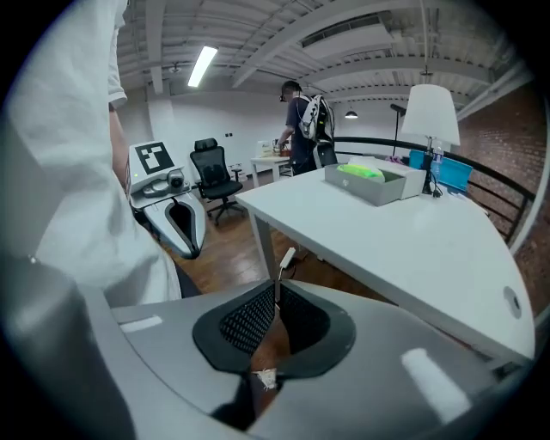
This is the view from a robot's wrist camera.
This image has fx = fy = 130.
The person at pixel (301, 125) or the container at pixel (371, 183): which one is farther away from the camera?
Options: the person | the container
the person
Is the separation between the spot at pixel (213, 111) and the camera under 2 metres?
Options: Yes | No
No
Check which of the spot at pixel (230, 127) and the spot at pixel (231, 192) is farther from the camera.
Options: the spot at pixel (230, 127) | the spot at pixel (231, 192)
the spot at pixel (230, 127)
